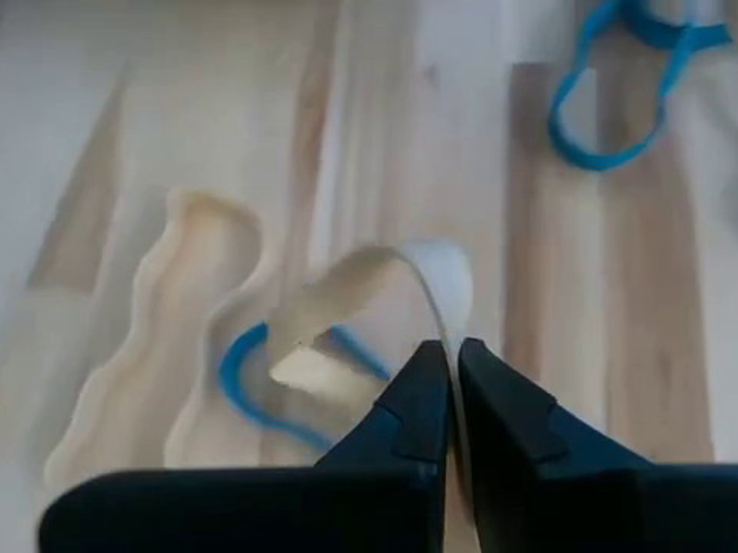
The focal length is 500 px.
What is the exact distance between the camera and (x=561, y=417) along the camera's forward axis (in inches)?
2.68

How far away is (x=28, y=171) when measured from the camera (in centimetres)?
25.0

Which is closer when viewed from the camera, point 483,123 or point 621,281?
point 621,281

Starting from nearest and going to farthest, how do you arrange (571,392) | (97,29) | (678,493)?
(678,493) → (571,392) → (97,29)

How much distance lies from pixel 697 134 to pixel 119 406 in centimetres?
28.8

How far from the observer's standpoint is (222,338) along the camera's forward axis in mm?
218

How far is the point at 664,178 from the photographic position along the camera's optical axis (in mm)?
220

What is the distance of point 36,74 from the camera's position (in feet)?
0.87

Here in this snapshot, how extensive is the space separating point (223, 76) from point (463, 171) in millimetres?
129

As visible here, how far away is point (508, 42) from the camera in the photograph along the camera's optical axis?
24.6cm

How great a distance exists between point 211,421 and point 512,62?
21.7cm

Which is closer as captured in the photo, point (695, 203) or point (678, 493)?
point (678, 493)

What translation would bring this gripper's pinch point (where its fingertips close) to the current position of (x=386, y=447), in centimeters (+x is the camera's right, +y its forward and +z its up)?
(-1.7, -4.7, -0.3)

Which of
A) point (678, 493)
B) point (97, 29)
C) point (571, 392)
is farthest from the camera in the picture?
point (97, 29)

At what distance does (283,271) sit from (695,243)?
0.18 meters

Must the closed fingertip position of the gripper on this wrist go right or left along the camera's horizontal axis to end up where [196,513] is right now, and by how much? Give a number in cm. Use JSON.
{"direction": "left", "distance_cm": 3.2}

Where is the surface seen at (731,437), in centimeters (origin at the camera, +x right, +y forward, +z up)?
(14.8, 19.0, -6.6)

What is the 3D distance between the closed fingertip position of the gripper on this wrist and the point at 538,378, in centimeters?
11.1

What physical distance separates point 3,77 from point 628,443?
13.45 inches

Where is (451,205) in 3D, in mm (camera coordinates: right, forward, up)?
(38, 226, 33)

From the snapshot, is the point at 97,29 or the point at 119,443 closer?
the point at 119,443

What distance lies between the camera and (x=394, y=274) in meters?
0.22

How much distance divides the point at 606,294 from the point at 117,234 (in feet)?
0.73

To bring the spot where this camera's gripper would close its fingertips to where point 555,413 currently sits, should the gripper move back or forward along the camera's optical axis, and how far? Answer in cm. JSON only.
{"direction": "back", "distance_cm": 3.9}

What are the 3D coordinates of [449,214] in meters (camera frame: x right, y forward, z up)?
(0.037, 0.225, 0.028)

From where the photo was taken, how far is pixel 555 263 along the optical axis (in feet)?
0.71

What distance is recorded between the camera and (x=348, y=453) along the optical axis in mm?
60
